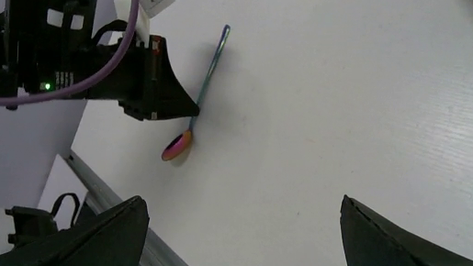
- Tell me the distance between the camera and the iridescent spoon located at (178, 146). (Unit: cm) Tell me briefly.
- That's 49.1 cm.
- Relative to the TCP, is the iridescent spoon located at (178, 146) off to the right? (Y/N)
- N.
